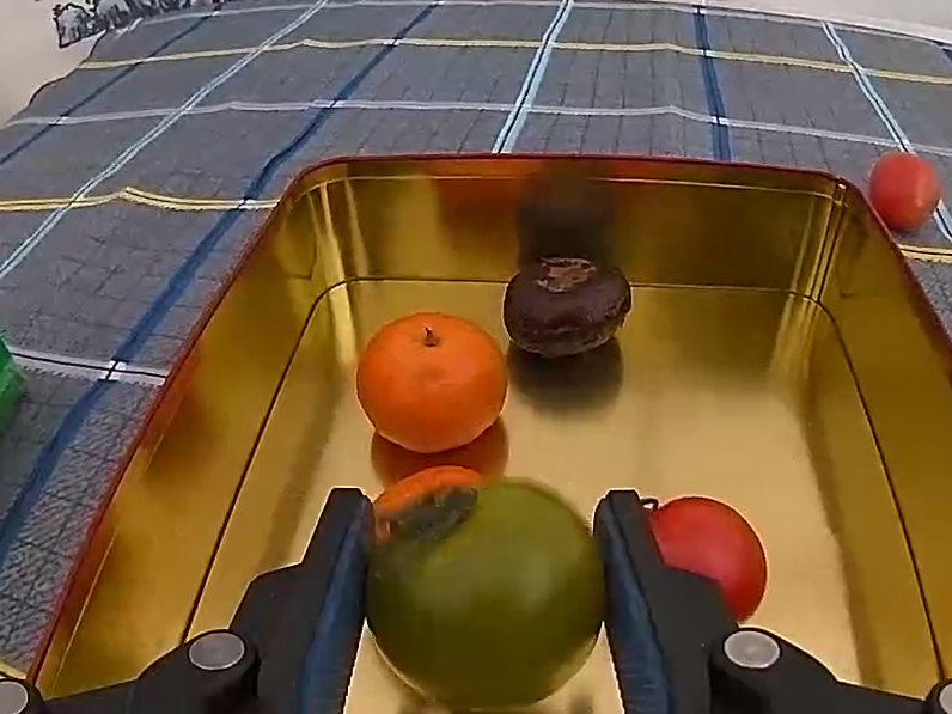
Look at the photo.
How wide is the green fruit @ (x=487, y=581), so I know how far to open the claw? Round it.
3 cm
Range to the red fruit @ (x=706, y=537)? Round it.
14 cm
Width of the orange @ (x=433, y=380) please. Round it.
4 cm
Guess how far the orange @ (x=433, y=380) is from the lens. Round it.
18 cm
